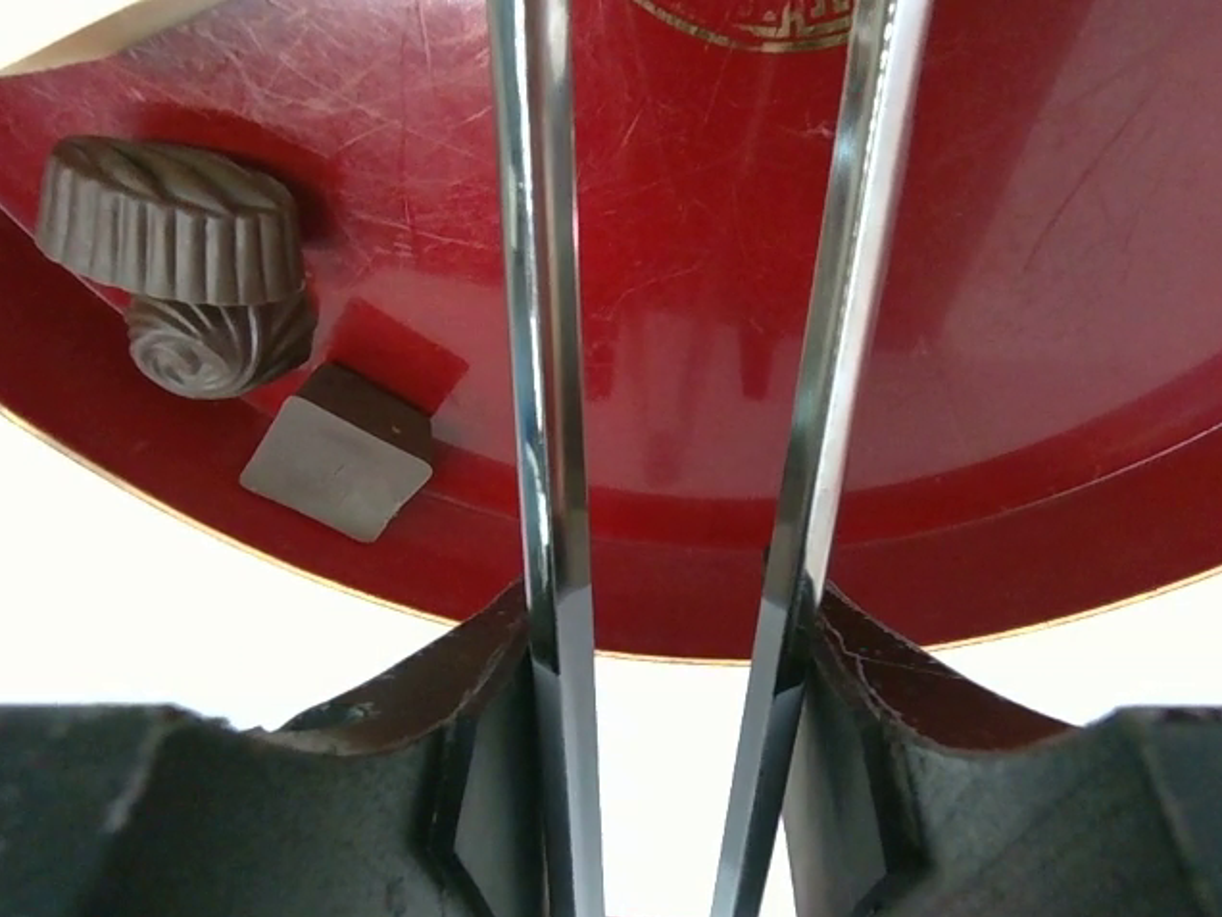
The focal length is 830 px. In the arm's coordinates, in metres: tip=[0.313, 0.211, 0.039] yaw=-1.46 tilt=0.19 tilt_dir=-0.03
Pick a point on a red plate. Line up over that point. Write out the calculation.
Red plate: at (1190, 327)
Spot straight below the gripper: (668, 457)
Error right in the image ≈ 0.096 m
Error up in the image ≈ 0.031 m
Image right, in the arm's axes = (cos(yaw), sin(yaw)) = (cos(-1.46), sin(-1.46)) = (0.111, -0.994)
Image up, in the arm's axes = (-sin(yaw), cos(yaw)) = (0.994, 0.111)
Move = error right · image right + error up · image up = 0.096 · (0.111, -0.994) + 0.031 · (0.994, 0.111) = (0.041, -0.092) m
Goal = tip + move = (0.313, 0.211) + (0.041, -0.092) = (0.354, 0.119) m
Distance to move = √(0.041² + (-0.092)²) = 0.101 m
Lined up to begin with (within 0.02 m)? 0.101 ≥ 0.02, so no
